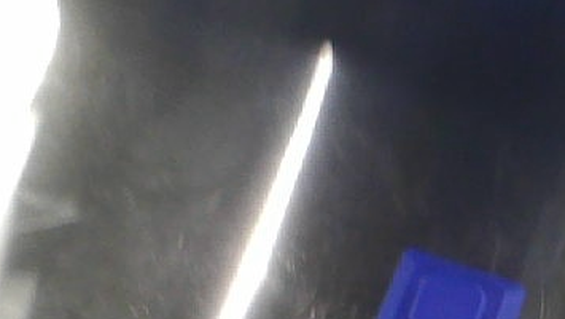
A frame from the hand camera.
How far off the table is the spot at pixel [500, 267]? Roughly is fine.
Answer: 0 centimetres
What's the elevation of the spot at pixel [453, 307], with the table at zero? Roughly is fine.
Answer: 8 centimetres
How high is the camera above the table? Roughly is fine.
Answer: 32 centimetres
